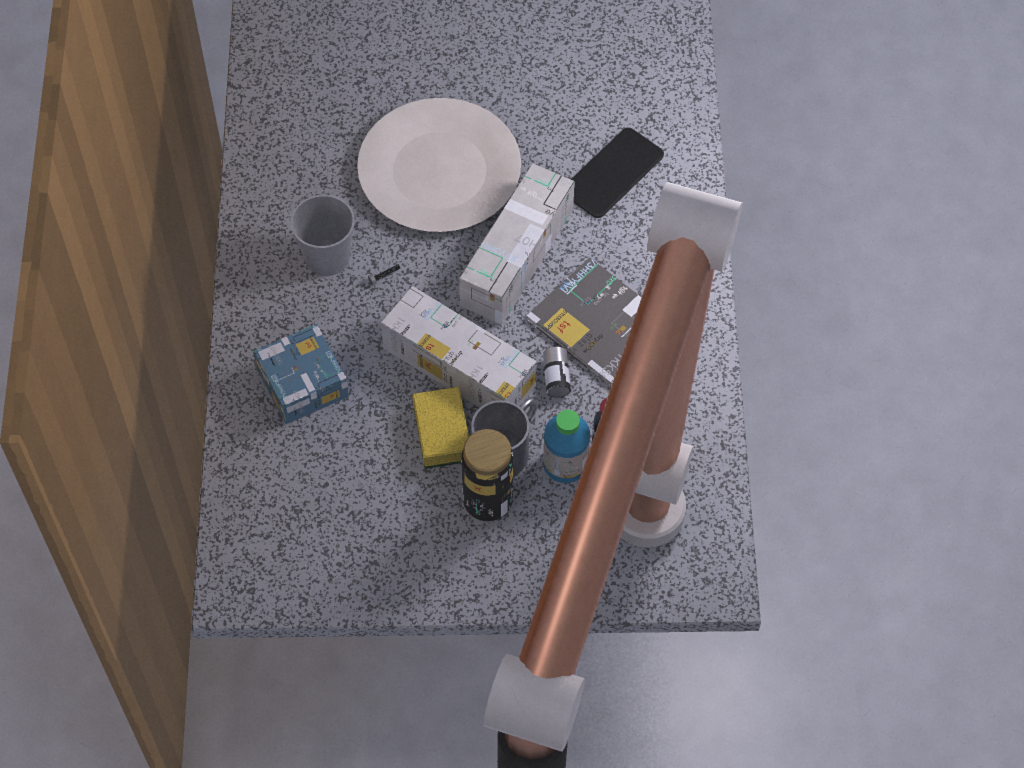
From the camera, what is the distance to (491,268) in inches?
109.31

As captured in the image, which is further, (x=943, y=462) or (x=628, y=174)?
(x=943, y=462)

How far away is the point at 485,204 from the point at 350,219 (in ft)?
0.683

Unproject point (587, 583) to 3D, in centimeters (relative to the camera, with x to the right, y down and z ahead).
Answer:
(7.6, 20.2, 205.9)

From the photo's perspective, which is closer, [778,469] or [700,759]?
[700,759]

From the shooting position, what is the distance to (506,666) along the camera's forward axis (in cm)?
204.1

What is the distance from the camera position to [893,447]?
3.495 meters

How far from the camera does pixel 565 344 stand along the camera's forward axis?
2789mm

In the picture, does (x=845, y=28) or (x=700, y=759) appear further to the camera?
(x=845, y=28)

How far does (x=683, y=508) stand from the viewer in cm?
264.3

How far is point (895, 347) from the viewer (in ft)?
11.785

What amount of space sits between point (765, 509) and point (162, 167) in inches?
45.36

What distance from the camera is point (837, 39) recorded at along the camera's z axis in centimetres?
392.9

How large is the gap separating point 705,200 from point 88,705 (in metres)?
1.589

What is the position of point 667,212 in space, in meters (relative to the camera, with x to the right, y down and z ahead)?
(0.163, -0.180, 2.136)

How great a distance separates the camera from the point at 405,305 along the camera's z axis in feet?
9.023

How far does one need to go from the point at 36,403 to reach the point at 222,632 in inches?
20.30
